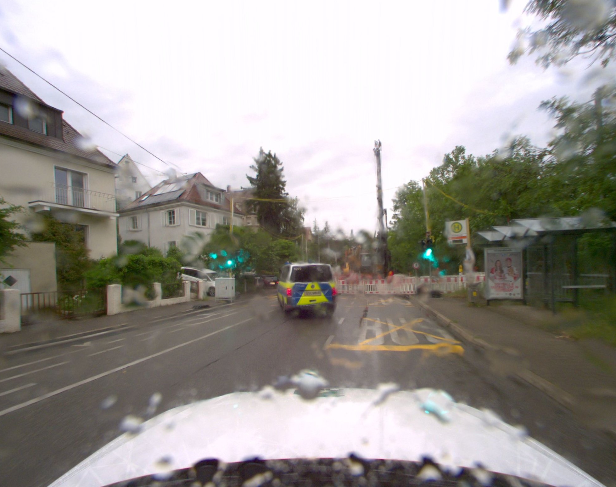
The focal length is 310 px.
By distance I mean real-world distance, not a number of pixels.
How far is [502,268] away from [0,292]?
1608cm

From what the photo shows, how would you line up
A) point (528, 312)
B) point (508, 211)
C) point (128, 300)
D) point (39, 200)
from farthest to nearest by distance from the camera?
point (39, 200)
point (508, 211)
point (128, 300)
point (528, 312)

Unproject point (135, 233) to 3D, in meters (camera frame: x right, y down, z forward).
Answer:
(-18.08, -0.94, 32.71)

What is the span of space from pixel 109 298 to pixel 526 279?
16.0m

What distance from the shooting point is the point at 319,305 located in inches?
488

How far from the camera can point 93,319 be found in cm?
1105

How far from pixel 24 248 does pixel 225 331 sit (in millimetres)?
12049

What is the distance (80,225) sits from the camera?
1801 cm

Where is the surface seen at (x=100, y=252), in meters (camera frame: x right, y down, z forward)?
(-12.46, 0.63, 18.70)

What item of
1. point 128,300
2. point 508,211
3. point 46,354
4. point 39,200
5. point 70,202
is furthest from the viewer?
point 70,202

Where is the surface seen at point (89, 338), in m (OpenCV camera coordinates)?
(-5.57, 2.41, 7.72)

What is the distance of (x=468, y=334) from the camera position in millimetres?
6668

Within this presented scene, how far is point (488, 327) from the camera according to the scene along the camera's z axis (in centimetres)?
722

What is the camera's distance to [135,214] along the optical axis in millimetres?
32736

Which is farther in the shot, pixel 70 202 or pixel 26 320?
pixel 70 202

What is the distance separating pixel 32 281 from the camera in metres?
14.0

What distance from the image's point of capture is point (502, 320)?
8055mm

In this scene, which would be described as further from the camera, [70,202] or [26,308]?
[70,202]

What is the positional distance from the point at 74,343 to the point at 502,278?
1377 cm

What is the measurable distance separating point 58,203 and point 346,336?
16919 millimetres

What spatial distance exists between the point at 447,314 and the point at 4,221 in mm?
15283

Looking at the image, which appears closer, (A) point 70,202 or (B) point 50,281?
(B) point 50,281

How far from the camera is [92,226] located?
18.4m
